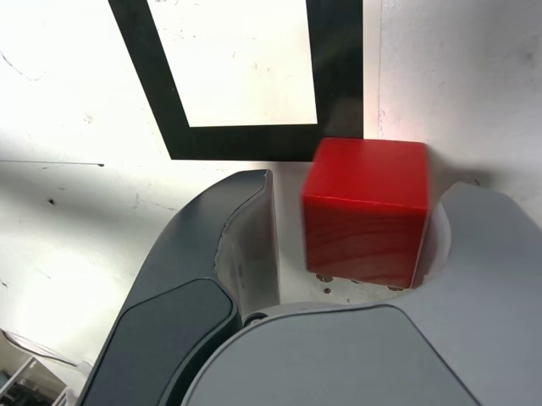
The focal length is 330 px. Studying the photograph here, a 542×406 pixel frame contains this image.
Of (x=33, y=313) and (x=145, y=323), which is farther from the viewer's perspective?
(x=33, y=313)

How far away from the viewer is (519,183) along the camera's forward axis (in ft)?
0.41

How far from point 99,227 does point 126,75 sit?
5.16 inches

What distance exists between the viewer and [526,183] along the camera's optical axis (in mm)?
124

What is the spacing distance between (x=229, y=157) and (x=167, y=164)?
3.9 centimetres

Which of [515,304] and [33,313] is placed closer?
[515,304]

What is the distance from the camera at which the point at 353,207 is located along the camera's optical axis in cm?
10.4

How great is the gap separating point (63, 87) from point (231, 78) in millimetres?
94

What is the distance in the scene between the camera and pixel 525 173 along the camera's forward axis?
0.12 meters

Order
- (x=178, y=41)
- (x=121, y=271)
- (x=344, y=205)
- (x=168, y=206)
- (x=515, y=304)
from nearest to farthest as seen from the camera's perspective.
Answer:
(x=515, y=304) < (x=344, y=205) < (x=178, y=41) < (x=168, y=206) < (x=121, y=271)

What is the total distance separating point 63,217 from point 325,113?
0.713ft

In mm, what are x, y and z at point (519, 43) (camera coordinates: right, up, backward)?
(75, 48, -99)

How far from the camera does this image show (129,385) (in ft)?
0.19

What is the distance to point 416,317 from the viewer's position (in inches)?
2.30

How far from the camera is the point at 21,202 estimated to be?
25.4 cm

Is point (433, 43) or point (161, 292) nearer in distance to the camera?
point (161, 292)

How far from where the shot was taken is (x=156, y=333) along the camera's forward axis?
6.5cm

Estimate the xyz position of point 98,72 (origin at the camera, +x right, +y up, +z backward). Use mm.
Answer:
(-79, 61, -153)

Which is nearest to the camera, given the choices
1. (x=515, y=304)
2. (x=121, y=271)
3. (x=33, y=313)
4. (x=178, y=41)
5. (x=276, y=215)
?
(x=515, y=304)

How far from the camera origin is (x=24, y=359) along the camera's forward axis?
3.22 metres

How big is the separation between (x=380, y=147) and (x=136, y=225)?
0.551ft

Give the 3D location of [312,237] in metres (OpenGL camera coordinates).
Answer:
(0.016, -0.012, -0.117)

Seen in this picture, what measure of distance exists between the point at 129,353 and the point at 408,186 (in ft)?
0.29
